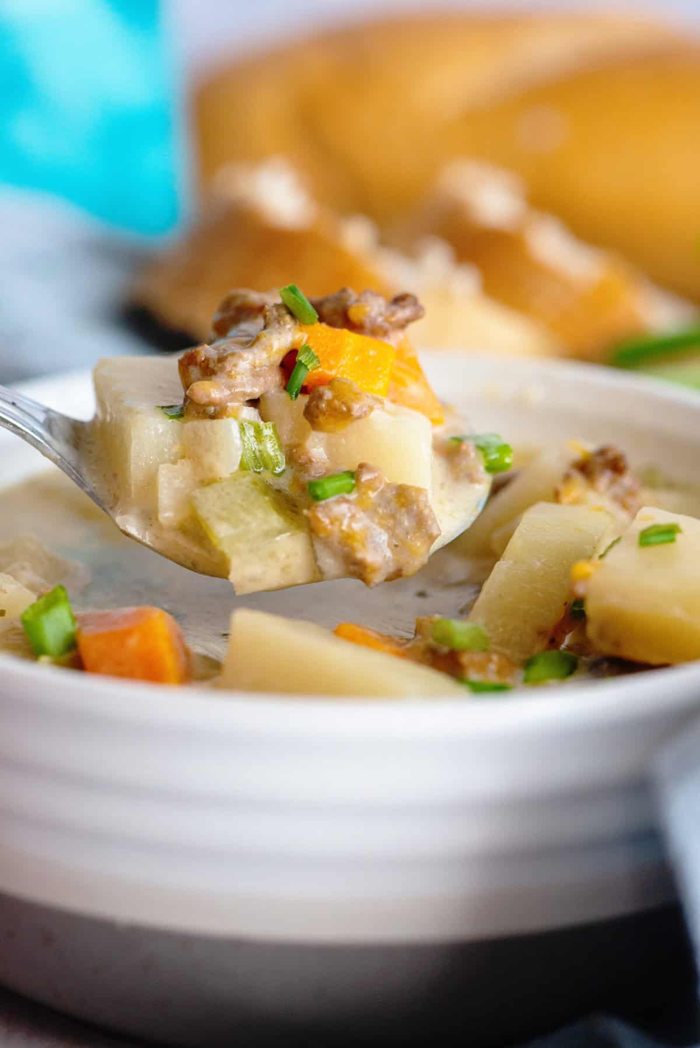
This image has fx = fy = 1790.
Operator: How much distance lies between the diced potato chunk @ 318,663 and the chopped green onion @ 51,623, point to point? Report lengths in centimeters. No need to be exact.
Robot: Roughly 4 cm in a straight line.
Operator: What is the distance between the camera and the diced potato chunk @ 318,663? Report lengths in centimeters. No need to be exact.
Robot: It's roughly 21 cm from the lens.
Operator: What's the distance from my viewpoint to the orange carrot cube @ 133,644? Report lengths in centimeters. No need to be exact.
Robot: 22 cm.
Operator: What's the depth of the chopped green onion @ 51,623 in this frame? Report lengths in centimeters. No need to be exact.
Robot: 23 cm or so.
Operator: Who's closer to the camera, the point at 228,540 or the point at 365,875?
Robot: That's the point at 365,875.
